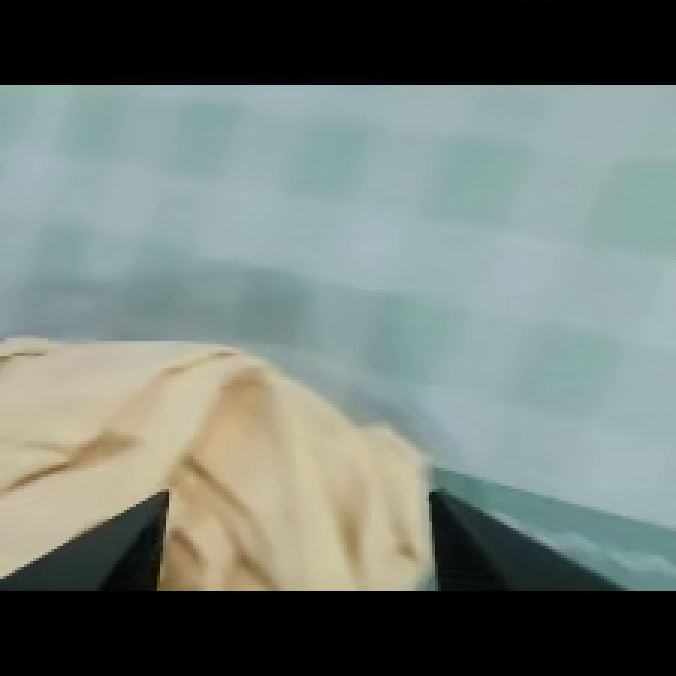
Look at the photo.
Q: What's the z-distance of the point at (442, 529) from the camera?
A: 18.3 cm, roughly.
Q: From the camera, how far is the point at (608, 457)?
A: 31.4 cm or so.
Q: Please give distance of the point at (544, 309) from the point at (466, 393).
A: Best guess: 5.4 cm.
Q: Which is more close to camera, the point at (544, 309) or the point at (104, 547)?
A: The point at (104, 547) is closer.
